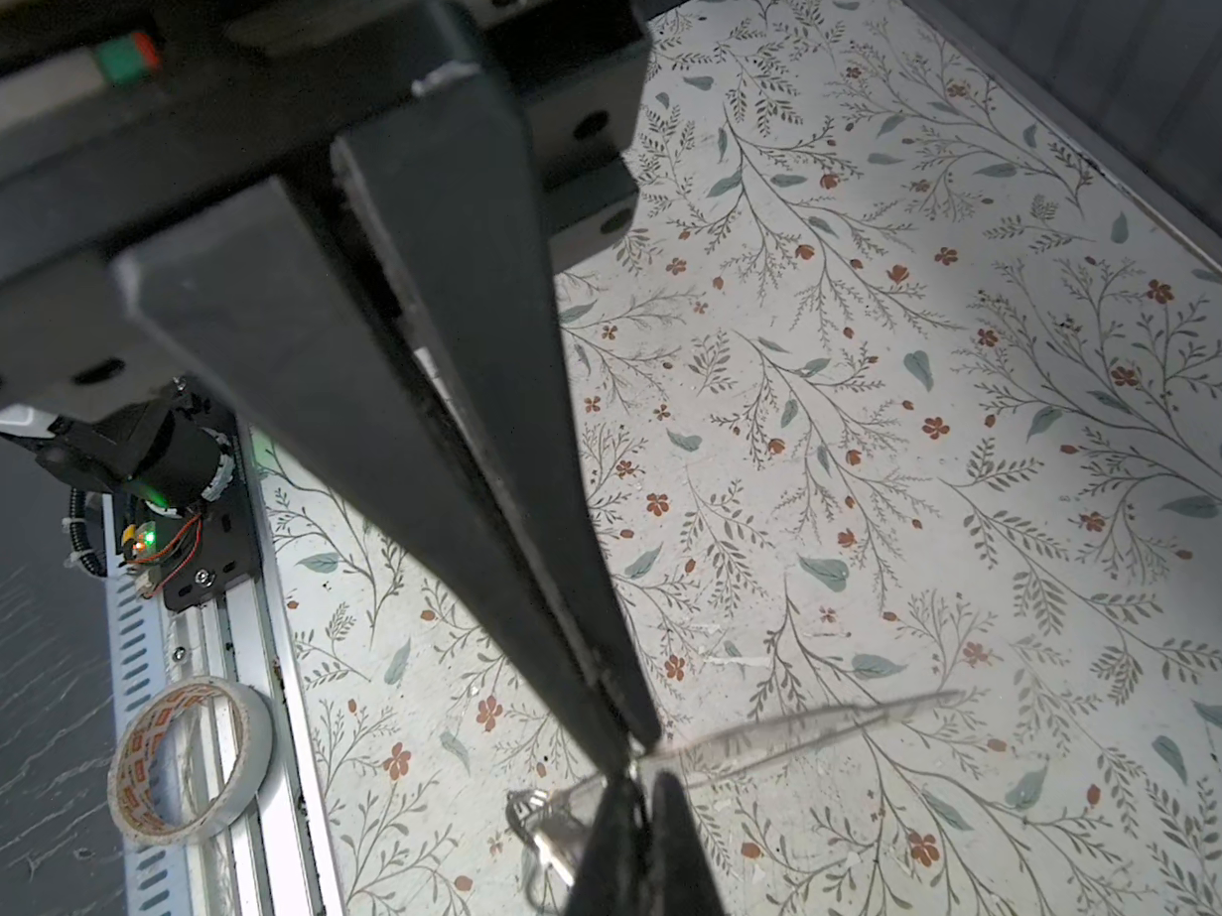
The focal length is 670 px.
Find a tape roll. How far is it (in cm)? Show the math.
Location: (139, 820)
Endpoints: (112, 762), (269, 762)
Size in pixels = 269 - 112 = 157 px
Actual size ~ 10.0 cm
Depth = focal length * actual size / size in pixels = 670 * 10.0 / 157 = 42.7 cm
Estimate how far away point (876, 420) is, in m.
0.475
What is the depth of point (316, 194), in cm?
7.6
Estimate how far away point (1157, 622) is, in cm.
39.5
